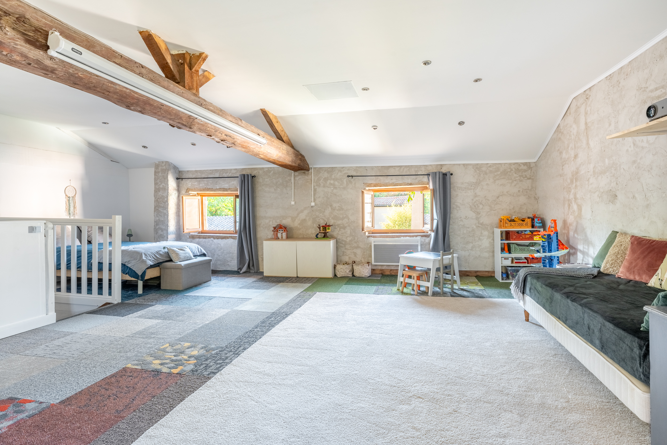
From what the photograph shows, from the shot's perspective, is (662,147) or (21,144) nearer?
(662,147)

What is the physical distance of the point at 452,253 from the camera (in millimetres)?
5137

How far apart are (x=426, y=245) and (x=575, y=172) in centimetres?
267

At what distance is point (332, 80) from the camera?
13.2 feet

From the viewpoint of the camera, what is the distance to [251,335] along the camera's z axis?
3373 millimetres

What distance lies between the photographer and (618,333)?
6.42ft

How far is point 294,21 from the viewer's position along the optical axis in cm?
285

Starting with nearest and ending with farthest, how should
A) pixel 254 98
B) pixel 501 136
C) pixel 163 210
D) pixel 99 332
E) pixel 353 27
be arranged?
pixel 353 27 < pixel 99 332 < pixel 254 98 < pixel 501 136 < pixel 163 210

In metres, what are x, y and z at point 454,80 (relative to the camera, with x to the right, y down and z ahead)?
(1.36, -1.60, 3.99)

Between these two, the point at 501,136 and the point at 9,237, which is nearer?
the point at 9,237

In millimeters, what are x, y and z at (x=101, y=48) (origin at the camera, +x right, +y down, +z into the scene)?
(-1628, -1224, 2498)

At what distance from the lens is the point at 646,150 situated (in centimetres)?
338

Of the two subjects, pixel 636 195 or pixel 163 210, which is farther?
pixel 163 210

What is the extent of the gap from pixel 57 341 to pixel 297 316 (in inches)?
87.5

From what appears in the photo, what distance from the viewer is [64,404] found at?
2146 mm

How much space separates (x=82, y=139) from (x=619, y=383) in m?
8.20

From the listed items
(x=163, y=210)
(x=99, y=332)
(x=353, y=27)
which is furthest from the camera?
(x=163, y=210)

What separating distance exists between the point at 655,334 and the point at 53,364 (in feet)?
12.5

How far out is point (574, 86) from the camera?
427cm

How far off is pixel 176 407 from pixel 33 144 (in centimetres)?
597

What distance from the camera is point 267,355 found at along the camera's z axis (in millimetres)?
2877

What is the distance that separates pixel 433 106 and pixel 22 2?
14.0ft

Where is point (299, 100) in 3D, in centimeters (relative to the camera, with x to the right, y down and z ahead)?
(-45, -160, 468)
